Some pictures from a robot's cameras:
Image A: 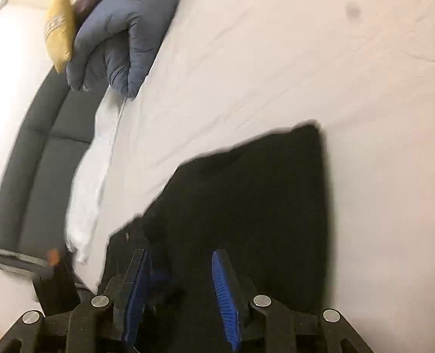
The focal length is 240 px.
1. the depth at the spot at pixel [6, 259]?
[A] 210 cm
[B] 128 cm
B
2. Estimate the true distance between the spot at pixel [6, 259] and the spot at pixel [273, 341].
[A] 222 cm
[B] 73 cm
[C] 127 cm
A
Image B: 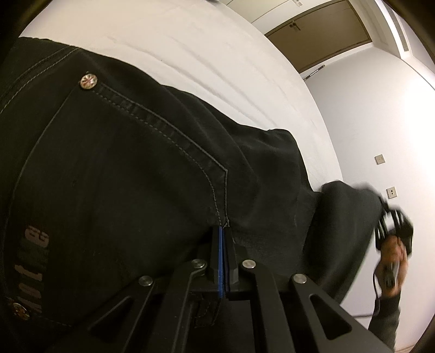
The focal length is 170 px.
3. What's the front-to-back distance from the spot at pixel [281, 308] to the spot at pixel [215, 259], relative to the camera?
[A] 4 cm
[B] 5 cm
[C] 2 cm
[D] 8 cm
A
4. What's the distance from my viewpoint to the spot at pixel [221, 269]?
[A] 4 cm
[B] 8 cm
B
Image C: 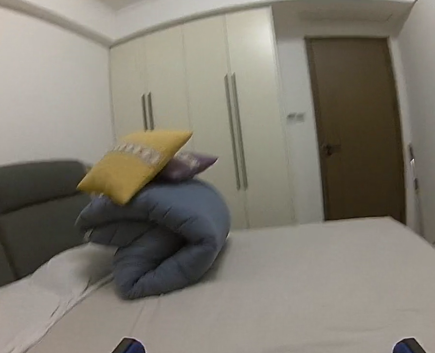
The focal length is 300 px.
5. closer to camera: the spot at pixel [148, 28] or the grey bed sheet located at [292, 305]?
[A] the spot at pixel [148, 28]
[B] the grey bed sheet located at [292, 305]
B
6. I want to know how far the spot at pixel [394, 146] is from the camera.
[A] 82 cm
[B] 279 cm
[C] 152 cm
B
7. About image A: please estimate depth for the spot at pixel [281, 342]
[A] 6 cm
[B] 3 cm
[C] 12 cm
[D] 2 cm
A
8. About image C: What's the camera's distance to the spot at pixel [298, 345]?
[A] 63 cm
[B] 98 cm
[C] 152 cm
A
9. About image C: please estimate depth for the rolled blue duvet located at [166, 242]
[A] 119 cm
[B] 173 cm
A
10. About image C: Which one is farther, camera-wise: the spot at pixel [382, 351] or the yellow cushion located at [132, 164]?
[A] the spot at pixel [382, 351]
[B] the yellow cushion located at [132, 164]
B
